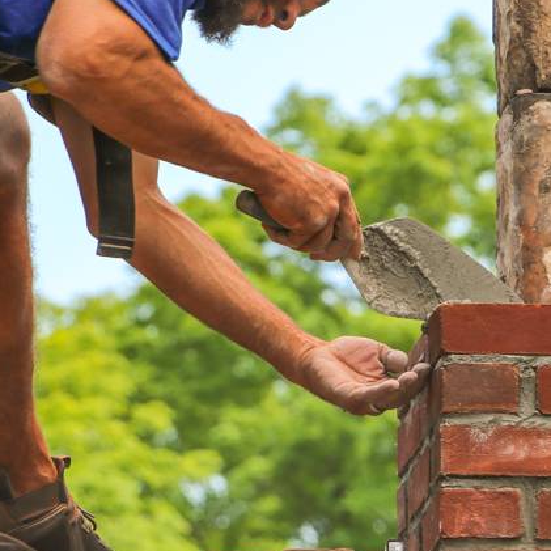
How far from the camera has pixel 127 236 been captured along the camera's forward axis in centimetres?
727

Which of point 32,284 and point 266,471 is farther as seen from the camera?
point 266,471

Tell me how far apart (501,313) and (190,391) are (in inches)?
1091

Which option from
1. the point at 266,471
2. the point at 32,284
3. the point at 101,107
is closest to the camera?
the point at 101,107

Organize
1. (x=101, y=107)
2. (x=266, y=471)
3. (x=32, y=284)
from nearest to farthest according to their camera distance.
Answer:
(x=101, y=107) → (x=32, y=284) → (x=266, y=471)

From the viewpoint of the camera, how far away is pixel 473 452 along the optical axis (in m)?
6.58

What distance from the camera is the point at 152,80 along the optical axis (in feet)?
20.6

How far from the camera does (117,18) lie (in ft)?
20.2

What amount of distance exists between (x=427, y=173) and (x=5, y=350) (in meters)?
27.0

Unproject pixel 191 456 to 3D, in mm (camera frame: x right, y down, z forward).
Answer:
(-732, 1579, 31580)

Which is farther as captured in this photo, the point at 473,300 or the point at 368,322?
the point at 368,322

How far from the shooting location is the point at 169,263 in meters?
7.85

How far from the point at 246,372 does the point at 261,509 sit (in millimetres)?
2963

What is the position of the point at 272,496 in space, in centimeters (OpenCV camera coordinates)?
(-2, 202, 3292)

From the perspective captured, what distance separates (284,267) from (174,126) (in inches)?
1126

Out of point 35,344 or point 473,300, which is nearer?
point 473,300

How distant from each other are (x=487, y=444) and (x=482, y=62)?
1241 inches

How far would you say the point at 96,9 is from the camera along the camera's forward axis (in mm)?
6143

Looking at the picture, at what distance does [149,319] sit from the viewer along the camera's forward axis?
34.9 m

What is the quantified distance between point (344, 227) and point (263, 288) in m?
26.8

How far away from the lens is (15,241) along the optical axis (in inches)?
323

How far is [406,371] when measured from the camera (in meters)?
7.17

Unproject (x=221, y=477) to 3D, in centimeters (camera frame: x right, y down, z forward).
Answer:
(-49, 183, 3280)
